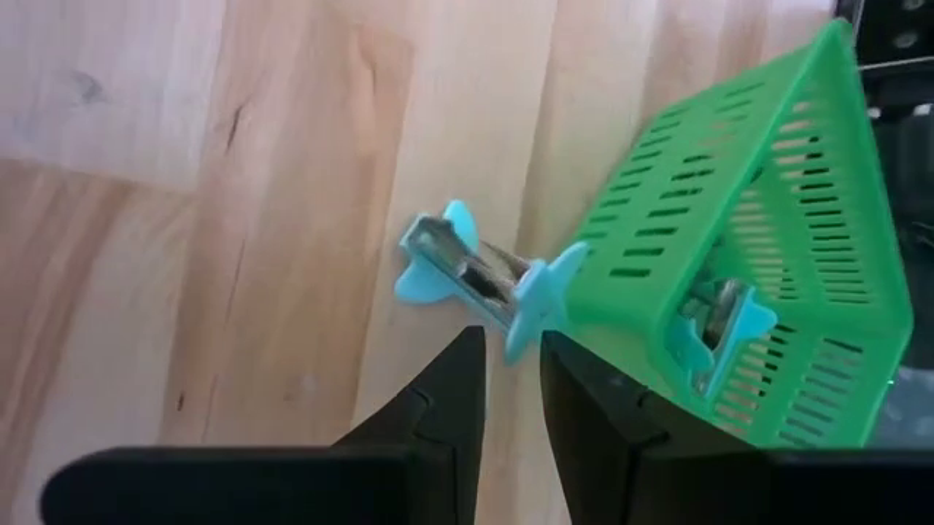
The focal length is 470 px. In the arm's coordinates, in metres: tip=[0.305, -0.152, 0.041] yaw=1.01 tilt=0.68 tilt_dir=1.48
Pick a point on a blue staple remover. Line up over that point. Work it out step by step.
Blue staple remover: pixel (475, 282)
Spot straight below the gripper: (441, 329)
Offset right in the picture ~ 0.002 m
Offset up in the picture ~ 0.013 m
Picture right, in the arm's axes = (cos(yaw), sin(yaw)) = (cos(1.01), sin(1.01)) = (0.532, 0.847)
Picture up, in the arm's axes = (-sin(yaw), cos(yaw)) = (-0.847, 0.532)
Move = offset right * picture right + offset up * picture up = 0.002 * (0.532, 0.847) + 0.013 * (-0.847, 0.532) = (-0.010, 0.009) m
Goal = tip + move = (0.305, -0.152) + (-0.010, 0.009) = (0.295, -0.143) m
Distance to move = sqrt((-0.010)**2 + 0.009**2) = 0.013 m
Already lined up (within 0.02 m)? 0.013 < 0.02, so yes
